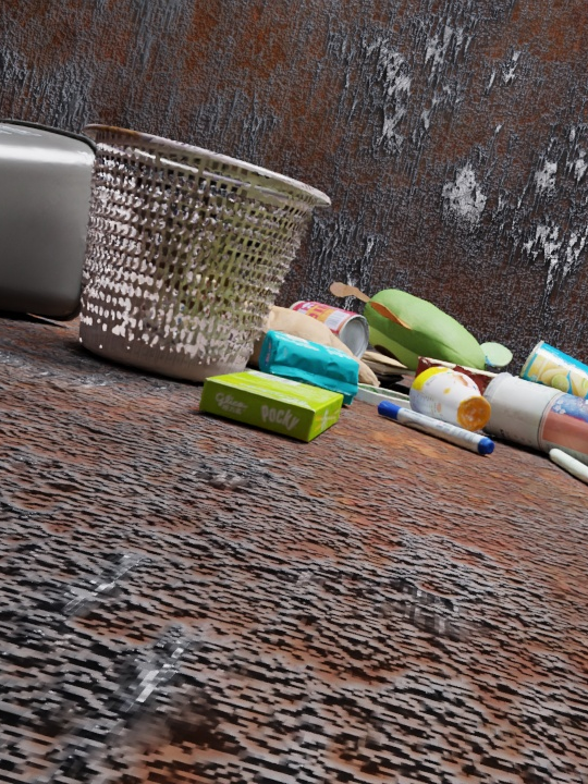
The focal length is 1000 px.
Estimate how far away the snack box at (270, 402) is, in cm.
79.1
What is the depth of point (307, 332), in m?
1.132
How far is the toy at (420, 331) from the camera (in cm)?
130.1
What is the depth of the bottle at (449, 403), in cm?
100.5
